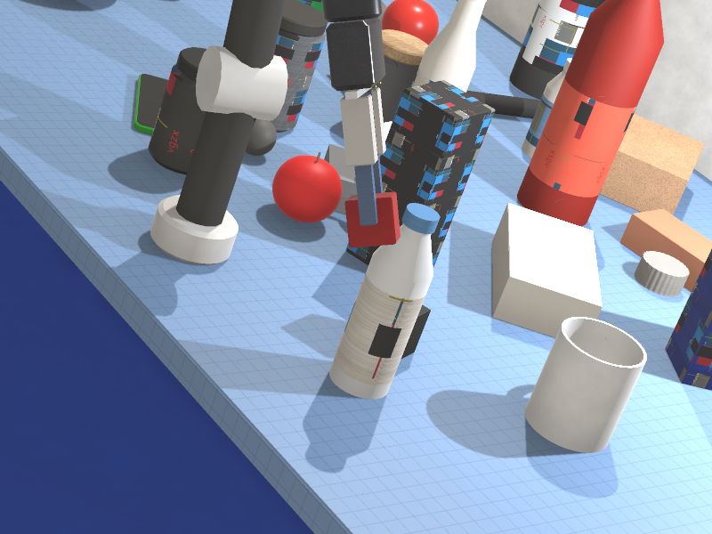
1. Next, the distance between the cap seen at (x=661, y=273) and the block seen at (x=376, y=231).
approx. 68cm
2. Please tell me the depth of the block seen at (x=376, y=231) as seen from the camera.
approx. 140cm
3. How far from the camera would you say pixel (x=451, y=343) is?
approx. 175cm
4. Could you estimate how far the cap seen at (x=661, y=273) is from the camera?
approx. 200cm
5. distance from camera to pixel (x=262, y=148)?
approx. 197cm
